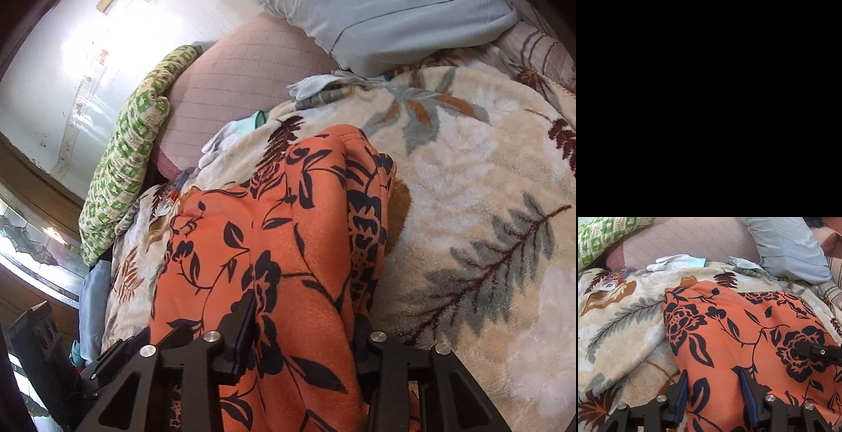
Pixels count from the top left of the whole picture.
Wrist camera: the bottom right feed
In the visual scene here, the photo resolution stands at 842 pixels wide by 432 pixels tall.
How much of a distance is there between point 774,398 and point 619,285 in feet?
1.27

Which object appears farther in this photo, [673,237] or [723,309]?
[673,237]

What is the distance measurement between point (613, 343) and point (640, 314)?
0.07 meters

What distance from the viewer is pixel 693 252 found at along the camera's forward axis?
0.38 meters

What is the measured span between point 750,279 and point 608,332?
1.214 feet

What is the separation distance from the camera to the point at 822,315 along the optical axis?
12.21 inches

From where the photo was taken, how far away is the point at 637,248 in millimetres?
325

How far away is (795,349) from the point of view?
14.3cm

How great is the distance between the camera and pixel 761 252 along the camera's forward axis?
35.1 cm

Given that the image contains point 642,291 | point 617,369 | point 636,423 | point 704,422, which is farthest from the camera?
point 642,291

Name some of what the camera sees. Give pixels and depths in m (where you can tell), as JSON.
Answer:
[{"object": "pink quilted cushion", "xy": [692, 237], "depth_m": 0.355}, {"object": "cream leaf-print blanket", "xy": [604, 329], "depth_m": 0.194}, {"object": "green patterned pillow", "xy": [589, 239]}, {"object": "small packet", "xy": [615, 276], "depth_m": 0.302}, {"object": "pale blue pillow", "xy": [780, 230], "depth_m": 0.287}]

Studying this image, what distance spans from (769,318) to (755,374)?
0.09m

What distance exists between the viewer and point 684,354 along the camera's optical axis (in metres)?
0.12

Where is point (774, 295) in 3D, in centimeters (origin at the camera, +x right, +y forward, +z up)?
(11.1, 21.3, 5.3)

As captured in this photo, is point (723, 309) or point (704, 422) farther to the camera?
point (723, 309)

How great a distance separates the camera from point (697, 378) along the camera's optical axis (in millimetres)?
101

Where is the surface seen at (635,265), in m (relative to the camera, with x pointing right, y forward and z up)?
(-0.235, 0.351, 0.193)

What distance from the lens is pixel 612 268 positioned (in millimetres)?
339
